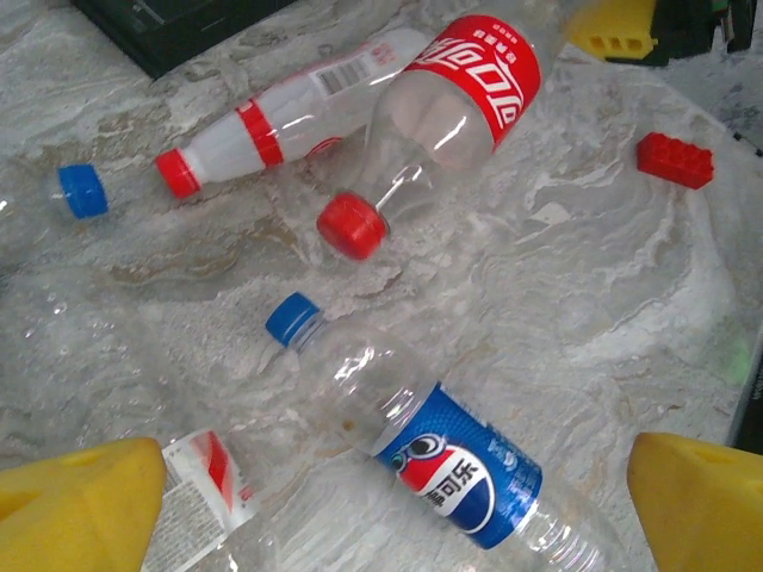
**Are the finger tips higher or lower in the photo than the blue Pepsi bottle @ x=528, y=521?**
Higher.

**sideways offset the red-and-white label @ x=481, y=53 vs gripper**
Right: 4.0 centimetres.

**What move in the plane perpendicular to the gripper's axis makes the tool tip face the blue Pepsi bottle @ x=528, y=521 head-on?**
Right: 7.2 centimetres / down: 14.5 centimetres.

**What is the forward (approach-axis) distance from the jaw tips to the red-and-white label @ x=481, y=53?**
17.1 centimetres.

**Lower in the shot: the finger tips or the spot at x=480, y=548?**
The spot at x=480, y=548.

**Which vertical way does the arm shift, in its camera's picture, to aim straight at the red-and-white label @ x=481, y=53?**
Up.

